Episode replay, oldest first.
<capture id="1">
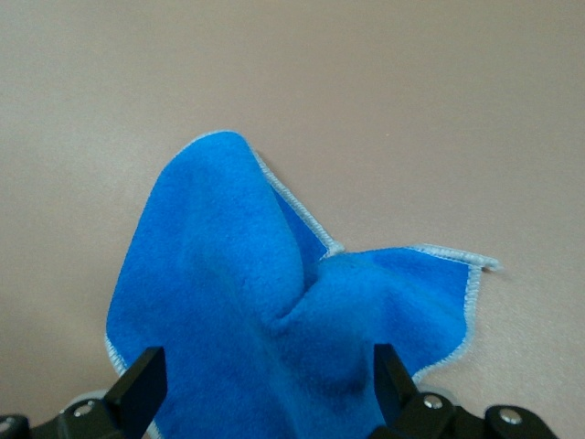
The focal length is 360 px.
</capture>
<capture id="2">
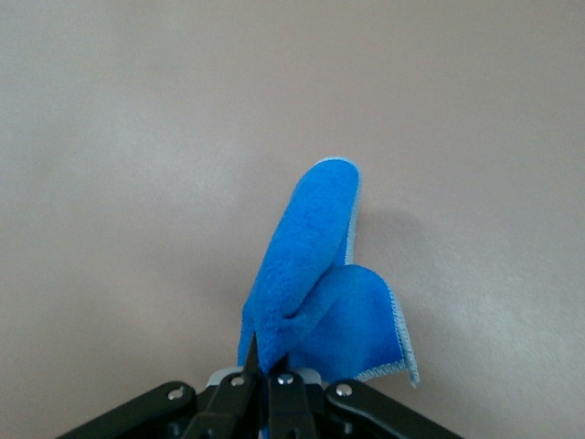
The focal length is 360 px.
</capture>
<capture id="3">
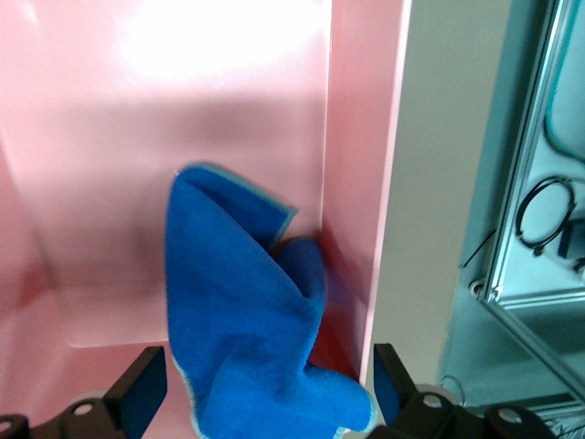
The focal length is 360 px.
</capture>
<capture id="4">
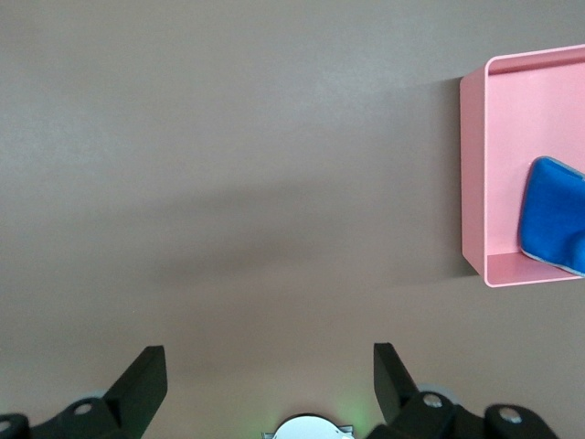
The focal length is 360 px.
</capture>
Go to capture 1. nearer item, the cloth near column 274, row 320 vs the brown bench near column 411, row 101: The cloth
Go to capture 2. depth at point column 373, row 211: 28.0 centimeters
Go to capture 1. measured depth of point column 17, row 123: 29.0 centimeters
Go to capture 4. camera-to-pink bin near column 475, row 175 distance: 52.0 centimeters
